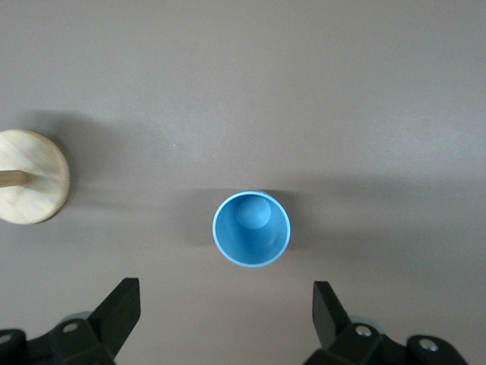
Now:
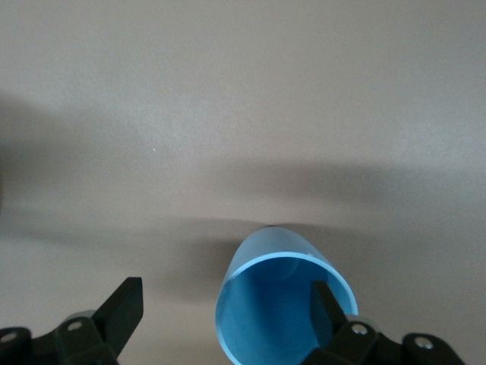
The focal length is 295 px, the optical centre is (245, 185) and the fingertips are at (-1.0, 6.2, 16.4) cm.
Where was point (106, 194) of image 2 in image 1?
[142, 176]
